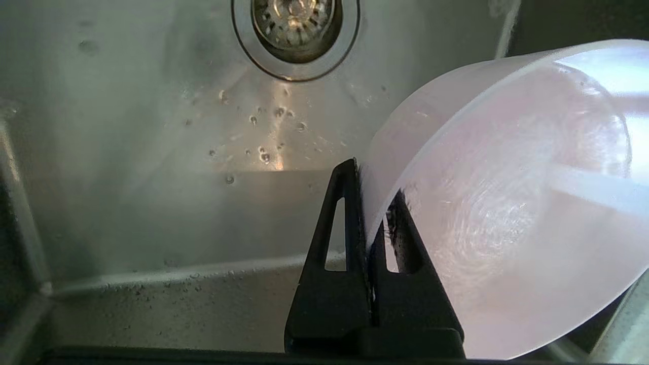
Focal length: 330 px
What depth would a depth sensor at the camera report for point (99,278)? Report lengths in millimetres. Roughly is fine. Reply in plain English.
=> Approximately 324 mm.
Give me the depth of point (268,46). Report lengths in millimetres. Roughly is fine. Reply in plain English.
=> It's about 292 mm away.
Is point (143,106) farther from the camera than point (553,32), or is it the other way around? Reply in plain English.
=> Point (553,32) is farther.
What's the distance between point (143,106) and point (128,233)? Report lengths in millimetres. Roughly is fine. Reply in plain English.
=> It's about 125 mm.
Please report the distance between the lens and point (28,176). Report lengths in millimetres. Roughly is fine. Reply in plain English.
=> Estimated at 267 mm.
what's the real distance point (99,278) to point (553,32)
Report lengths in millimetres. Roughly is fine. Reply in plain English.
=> Somewhere around 516 mm.
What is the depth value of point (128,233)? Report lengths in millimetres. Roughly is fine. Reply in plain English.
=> Depth: 316 mm.
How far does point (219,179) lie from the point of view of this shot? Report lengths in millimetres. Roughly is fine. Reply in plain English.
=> It's roughly 326 mm from the lens.
